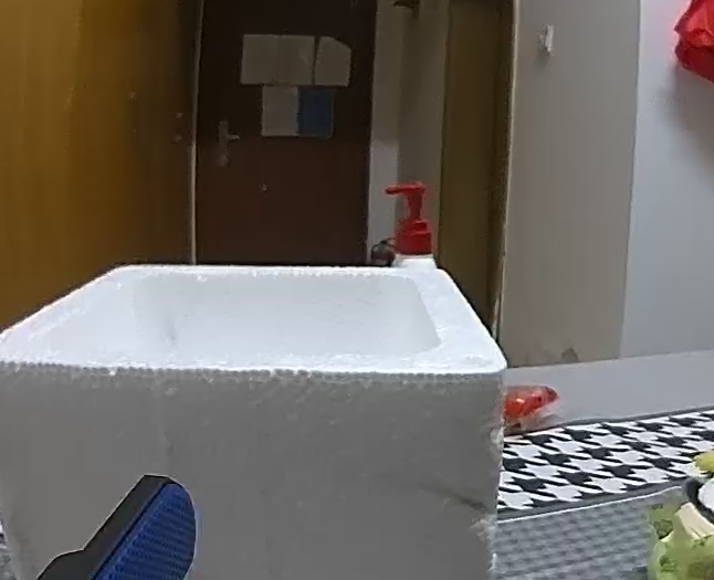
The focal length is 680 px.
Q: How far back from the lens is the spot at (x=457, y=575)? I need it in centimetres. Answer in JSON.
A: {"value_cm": 21.2}
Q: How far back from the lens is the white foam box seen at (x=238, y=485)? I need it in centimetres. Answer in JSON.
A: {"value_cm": 20.3}
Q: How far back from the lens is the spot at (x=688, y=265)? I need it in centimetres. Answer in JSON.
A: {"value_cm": 152.0}
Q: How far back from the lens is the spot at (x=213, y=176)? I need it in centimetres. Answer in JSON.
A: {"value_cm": 388.1}
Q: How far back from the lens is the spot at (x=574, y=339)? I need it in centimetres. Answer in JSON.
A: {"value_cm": 179.6}
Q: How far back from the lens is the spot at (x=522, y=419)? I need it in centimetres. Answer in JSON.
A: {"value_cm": 53.2}
